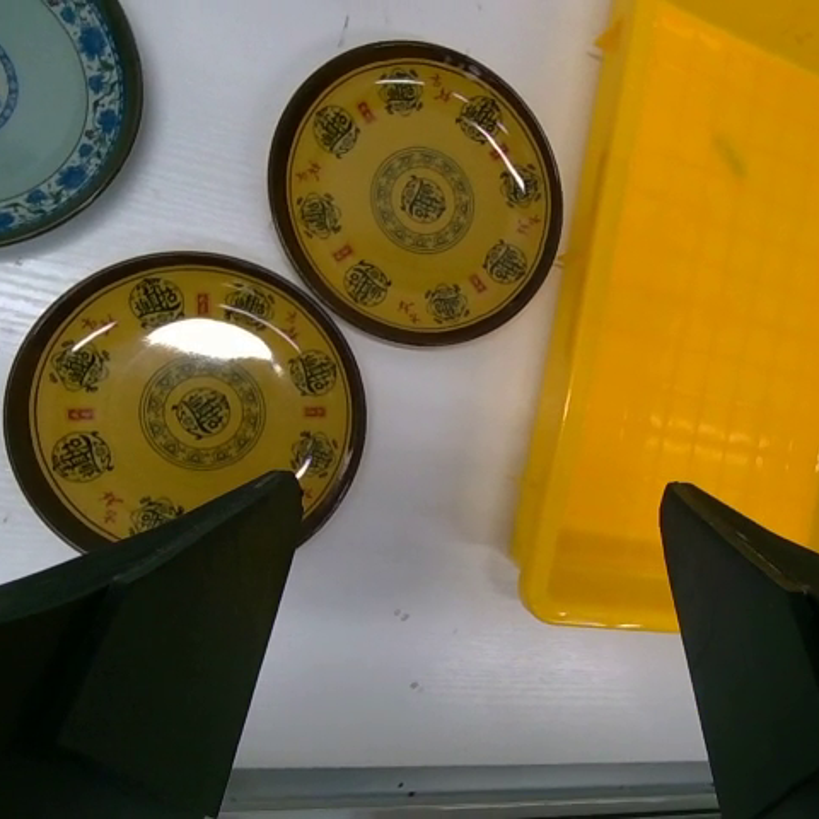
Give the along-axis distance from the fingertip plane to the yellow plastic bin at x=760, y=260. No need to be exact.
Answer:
approx. 27 cm
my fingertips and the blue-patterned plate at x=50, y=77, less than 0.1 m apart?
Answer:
no
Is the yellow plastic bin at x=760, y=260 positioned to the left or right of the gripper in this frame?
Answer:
right
